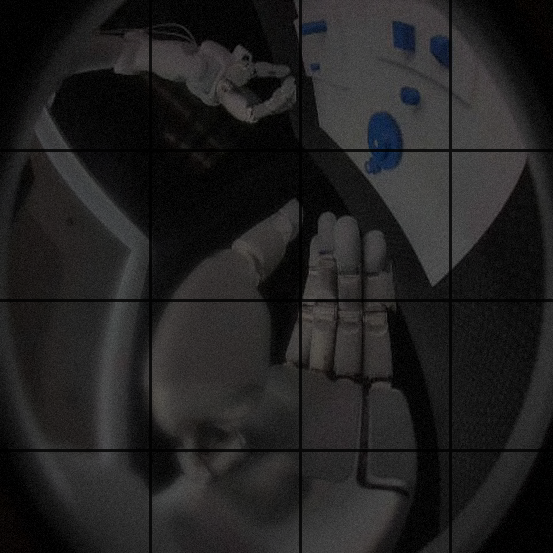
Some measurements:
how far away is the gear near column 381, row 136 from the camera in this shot around 0.4 feet
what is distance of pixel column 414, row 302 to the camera around 0.7 feet
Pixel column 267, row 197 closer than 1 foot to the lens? nope
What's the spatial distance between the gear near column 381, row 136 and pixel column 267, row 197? around 3.1 feet
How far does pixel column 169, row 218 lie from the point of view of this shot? around 4.9 feet
